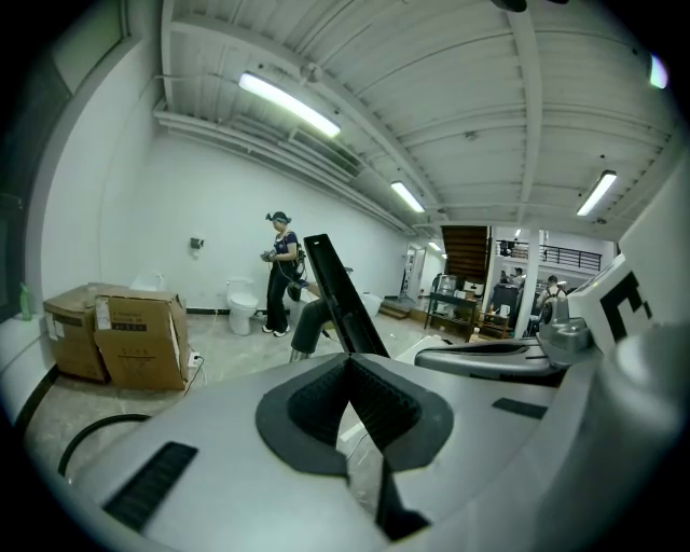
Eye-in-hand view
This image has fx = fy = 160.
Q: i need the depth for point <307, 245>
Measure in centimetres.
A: It's roughly 27.9 centimetres from the lens.
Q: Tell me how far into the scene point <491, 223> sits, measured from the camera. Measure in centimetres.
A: 304.7 centimetres or so.
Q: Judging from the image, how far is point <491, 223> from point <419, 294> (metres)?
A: Looks like 2.772 metres.
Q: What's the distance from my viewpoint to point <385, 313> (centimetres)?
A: Roughly 405.7 centimetres from the viewpoint.
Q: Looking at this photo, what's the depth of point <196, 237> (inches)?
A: 66.8 inches, roughly.
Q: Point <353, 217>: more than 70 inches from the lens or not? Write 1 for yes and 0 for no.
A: 1
